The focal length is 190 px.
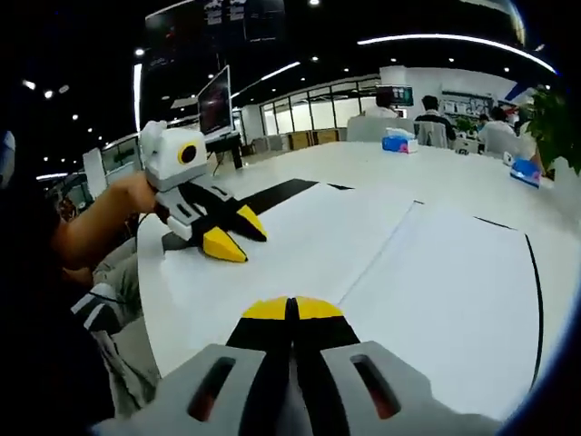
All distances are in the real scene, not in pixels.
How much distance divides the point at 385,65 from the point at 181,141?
18.731 feet

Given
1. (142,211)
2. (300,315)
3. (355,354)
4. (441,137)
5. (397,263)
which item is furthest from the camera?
(441,137)

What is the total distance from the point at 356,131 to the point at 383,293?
1.275 metres

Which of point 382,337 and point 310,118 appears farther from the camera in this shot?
point 310,118

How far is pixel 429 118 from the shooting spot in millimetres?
1499

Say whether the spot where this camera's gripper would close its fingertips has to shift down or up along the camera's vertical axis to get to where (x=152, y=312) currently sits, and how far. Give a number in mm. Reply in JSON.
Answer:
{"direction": "down", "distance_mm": 41}

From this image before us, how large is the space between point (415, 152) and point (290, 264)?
0.751 meters

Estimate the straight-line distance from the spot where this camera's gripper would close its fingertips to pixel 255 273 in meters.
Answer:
0.061

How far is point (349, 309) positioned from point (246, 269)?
104mm

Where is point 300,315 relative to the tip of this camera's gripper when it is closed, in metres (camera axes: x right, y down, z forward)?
(-0.007, -0.007, -0.045)

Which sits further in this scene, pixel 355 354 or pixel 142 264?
pixel 142 264

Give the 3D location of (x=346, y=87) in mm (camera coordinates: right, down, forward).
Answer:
(1640, -3831, 4636)

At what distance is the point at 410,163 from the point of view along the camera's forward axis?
47.3cm

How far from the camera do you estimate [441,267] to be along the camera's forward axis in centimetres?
12.0

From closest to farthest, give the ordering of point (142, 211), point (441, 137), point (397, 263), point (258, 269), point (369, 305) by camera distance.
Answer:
1. point (369, 305)
2. point (397, 263)
3. point (258, 269)
4. point (142, 211)
5. point (441, 137)

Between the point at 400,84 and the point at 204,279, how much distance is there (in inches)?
215.06

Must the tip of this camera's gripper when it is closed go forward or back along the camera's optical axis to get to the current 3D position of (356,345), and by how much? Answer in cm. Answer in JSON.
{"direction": "back", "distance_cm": 7.3}

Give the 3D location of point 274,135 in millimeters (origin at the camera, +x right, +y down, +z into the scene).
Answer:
(-534, -2503, 5636)

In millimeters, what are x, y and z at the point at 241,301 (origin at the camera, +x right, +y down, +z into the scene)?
(-40, 69, 139)

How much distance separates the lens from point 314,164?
1.888ft

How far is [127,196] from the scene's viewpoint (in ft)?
0.630

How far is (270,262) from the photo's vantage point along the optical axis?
0.597 ft

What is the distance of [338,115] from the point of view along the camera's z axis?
5.118 meters

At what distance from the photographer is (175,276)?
0.589ft

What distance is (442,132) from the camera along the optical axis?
4.542ft

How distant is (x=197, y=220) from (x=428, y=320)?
0.739 ft

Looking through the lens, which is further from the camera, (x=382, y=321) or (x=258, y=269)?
(x=258, y=269)
